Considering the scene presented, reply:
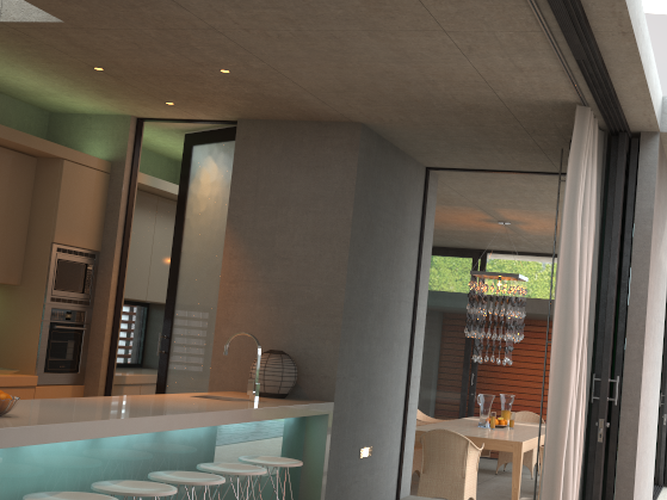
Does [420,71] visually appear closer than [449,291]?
Yes

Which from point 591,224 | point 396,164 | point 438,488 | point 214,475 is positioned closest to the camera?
point 214,475

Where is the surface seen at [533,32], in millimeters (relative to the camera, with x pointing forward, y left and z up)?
(5158, -994, 1079)

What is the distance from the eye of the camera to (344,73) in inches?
252

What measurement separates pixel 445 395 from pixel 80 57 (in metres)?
10.9

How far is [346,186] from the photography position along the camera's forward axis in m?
7.77

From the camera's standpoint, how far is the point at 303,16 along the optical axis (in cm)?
534

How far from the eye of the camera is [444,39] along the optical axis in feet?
17.9

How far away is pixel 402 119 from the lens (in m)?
7.54

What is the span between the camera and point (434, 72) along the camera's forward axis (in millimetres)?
6126

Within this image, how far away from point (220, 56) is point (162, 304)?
4629 mm

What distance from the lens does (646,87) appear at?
19.5 ft

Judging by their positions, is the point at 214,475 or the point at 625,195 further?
the point at 625,195

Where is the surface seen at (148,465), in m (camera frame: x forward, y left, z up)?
(5.61, 0.95, -1.12)

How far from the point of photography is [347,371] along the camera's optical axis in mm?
7843

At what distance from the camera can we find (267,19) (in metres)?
5.47

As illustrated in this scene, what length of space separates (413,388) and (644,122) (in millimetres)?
3662

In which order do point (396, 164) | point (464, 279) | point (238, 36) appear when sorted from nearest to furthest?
point (238, 36) < point (396, 164) < point (464, 279)

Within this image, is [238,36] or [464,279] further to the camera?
[464,279]

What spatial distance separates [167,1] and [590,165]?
2.84 meters

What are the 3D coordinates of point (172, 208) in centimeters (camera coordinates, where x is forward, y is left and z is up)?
(986, 146, 38)

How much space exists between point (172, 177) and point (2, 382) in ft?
11.8

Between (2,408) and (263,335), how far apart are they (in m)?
3.36
